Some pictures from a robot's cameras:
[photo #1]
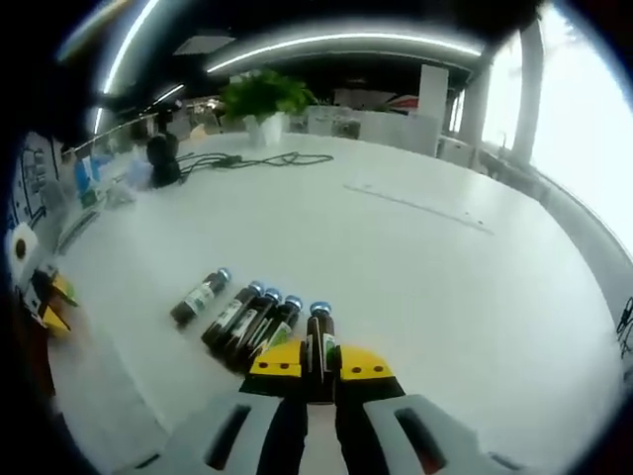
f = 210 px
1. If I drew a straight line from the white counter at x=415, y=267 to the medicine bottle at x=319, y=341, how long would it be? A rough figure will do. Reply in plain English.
They're about 15 cm apart.
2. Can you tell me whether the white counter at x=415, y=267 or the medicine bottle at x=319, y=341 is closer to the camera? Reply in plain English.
That would be the medicine bottle.
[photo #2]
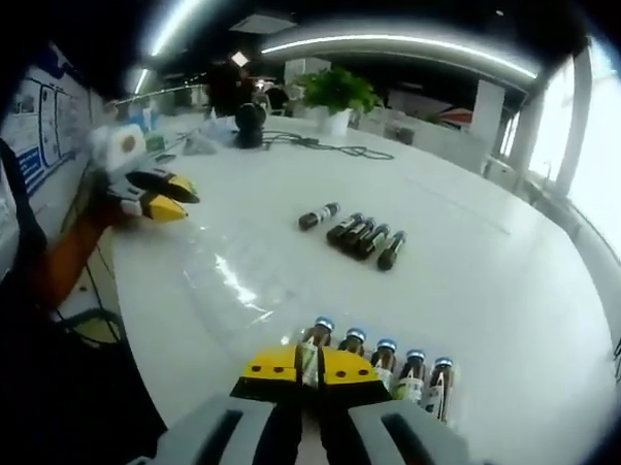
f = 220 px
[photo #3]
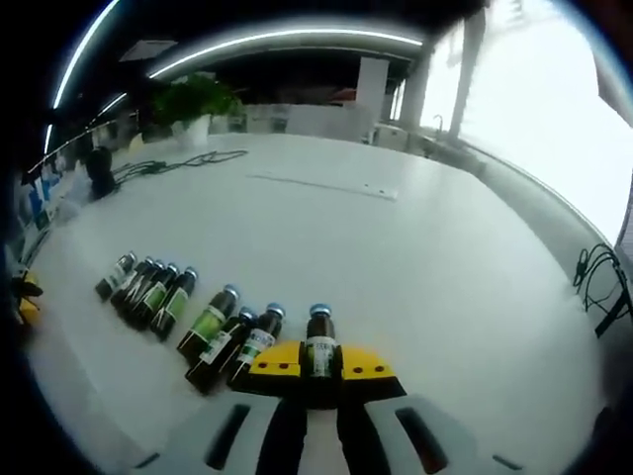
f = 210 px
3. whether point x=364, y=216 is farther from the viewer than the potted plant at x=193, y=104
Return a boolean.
False
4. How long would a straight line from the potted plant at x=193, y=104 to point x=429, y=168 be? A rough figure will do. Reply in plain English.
~91 cm
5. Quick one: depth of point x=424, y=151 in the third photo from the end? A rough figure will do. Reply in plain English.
The camera is 122 cm from point x=424, y=151 in the third photo from the end.
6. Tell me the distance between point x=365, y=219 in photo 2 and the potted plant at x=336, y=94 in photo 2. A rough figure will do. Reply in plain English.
Straight line: 71 cm.
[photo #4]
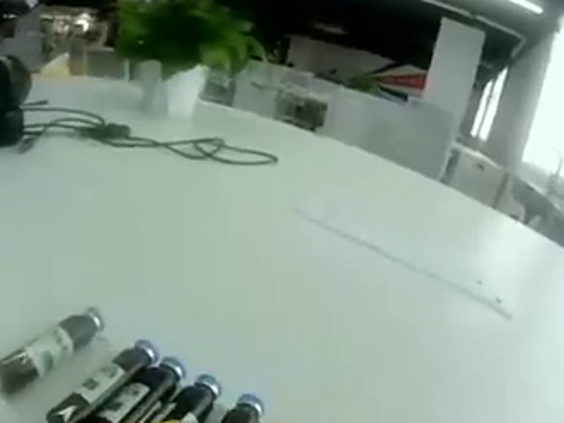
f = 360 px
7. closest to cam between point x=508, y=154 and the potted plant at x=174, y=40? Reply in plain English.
The potted plant at x=174, y=40 is in front.
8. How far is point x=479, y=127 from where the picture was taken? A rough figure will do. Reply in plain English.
About 430 cm from the camera.
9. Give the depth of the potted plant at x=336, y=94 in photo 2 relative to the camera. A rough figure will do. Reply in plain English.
The depth is 75 cm.
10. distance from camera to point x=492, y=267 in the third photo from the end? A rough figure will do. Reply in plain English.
I'd estimate 24 cm.
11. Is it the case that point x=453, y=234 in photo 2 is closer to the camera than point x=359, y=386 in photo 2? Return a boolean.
False
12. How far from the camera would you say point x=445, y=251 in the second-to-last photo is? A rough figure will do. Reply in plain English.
Somewhere near 25 cm.
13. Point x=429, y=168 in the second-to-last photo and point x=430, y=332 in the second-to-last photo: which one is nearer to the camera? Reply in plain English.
That's point x=430, y=332 in the second-to-last photo.
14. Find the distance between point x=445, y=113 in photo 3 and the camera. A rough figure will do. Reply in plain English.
I'd estimate 215 cm.
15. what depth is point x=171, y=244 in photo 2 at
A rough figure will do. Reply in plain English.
The camera is 23 cm from point x=171, y=244 in photo 2.
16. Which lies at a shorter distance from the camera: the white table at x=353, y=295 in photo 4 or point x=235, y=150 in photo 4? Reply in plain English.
The white table at x=353, y=295 in photo 4 sits closer.
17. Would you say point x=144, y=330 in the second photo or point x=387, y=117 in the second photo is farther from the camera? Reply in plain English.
point x=387, y=117 in the second photo
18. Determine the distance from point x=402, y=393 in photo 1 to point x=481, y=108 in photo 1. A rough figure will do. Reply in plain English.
Best guess: 437 cm.
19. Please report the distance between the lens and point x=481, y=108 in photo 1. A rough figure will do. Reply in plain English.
Estimated at 239 cm.
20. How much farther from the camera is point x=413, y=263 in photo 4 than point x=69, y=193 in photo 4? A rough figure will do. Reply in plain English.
5 cm, approximately.
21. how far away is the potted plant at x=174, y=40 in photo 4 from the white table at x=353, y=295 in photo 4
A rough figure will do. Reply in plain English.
Estimated: 65 cm.
